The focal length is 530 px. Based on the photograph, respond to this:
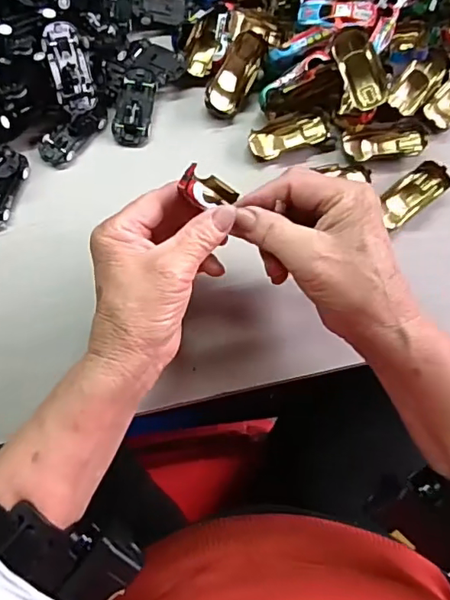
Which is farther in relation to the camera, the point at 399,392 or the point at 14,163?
the point at 14,163

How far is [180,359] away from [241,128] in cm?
19.8

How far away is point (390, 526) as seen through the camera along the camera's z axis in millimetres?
333

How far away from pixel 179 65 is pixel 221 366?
0.812ft

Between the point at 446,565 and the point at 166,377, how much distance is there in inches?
7.97

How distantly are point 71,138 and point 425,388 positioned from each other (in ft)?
1.034

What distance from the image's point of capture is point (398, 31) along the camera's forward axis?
45.3 cm

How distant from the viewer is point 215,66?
0.422 metres

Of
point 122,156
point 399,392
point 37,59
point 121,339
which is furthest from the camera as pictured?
point 122,156

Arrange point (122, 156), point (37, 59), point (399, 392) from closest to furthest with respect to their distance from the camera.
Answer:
point (399, 392), point (37, 59), point (122, 156)

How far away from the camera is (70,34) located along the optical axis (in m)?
0.382

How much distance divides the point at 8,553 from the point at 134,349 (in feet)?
0.399

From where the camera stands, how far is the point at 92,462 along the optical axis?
302 millimetres

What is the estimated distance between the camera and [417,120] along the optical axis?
1.417 feet

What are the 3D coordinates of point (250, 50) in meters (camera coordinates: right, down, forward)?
(0.020, -0.203, 0.416)

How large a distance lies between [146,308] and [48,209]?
6.59 inches

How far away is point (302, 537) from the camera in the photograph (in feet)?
1.260

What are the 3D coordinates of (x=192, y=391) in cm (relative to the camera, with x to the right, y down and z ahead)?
(-2.4, 6.3, 37.6)

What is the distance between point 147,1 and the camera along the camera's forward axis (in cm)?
43.9

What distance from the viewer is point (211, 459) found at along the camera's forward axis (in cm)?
60.5

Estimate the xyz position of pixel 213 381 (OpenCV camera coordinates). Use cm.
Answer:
(-1.0, 5.6, 38.2)

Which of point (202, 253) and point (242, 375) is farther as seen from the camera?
point (242, 375)
